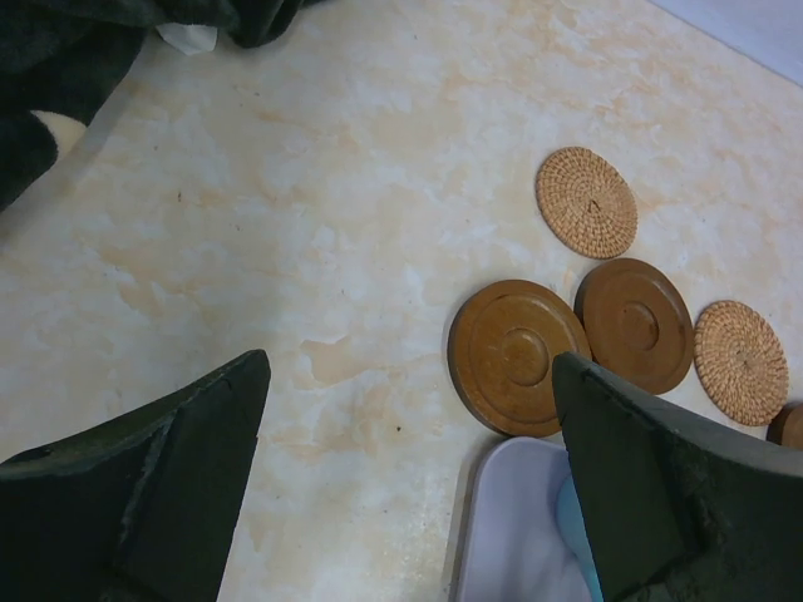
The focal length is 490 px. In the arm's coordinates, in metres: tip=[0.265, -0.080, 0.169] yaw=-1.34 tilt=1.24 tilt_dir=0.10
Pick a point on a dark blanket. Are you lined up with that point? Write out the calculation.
Dark blanket: at (68, 50)
Where the gripper would land if lowered vertically: (322, 417)
Error right in the picture ≈ -0.142 m
Error up in the picture ≈ 0.155 m
Picture right, in the arm's axes = (cos(yaw), sin(yaw)) = (cos(-1.34), sin(-1.34)) = (0.229, -0.973)
Picture up, in the arm's axes = (-sin(yaw), cos(yaw)) = (0.973, 0.229)
Move = error right · picture right + error up · picture up = -0.142 · (0.229, -0.973) + 0.155 · (0.973, 0.229) = (0.118, 0.174) m
New position = tip + move = (0.265, -0.080) + (0.118, 0.174) = (0.383, 0.094) m
Length of the move = √(0.118² + 0.174²) = 0.210 m
Lined up (within 0.02 m)? 0.210 ≥ 0.02, so no
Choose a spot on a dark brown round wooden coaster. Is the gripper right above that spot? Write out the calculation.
Dark brown round wooden coaster: at (634, 316)
Where the gripper would land if lowered vertically: (322, 417)
Error right in the picture ≈ 0.238 m
Error up in the picture ≈ 0.087 m
Picture right, in the arm's axes = (cos(yaw), sin(yaw)) = (cos(-1.34), sin(-1.34)) = (0.229, -0.973)
Picture up, in the arm's axes = (-sin(yaw), cos(yaw)) = (0.973, 0.229)
Move = error right · picture right + error up · picture up = 0.238 · (0.229, -0.973) + 0.087 · (0.973, 0.229) = (0.139, -0.212) m
New position = tip + move = (0.265, -0.080) + (0.139, -0.212) = (0.404, -0.292) m
Length of the move = √(0.139² + (-0.212)²) = 0.254 m
Lined up (within 0.02 m)? 0.254 ≥ 0.02, so no
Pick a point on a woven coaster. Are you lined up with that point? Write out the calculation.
Woven coaster: at (586, 203)
Where the gripper would land if lowered vertically: (322, 417)
Error right in the picture ≈ 0.202 m
Error up in the picture ≈ 0.177 m
Picture right, in the arm's axes = (cos(yaw), sin(yaw)) = (cos(-1.34), sin(-1.34)) = (0.229, -0.973)
Picture up, in the arm's axes = (-sin(yaw), cos(yaw)) = (0.973, 0.229)
Move = error right · picture right + error up · picture up = 0.202 · (0.229, -0.973) + 0.177 · (0.973, 0.229) = (0.218, -0.156) m
New position = tip + move = (0.265, -0.080) + (0.218, -0.156) = (0.483, -0.236) m
Length of the move = √(0.218² + (-0.156)²) = 0.268 m
Lined up (within 0.02 m)? 0.268 ≥ 0.02, so no
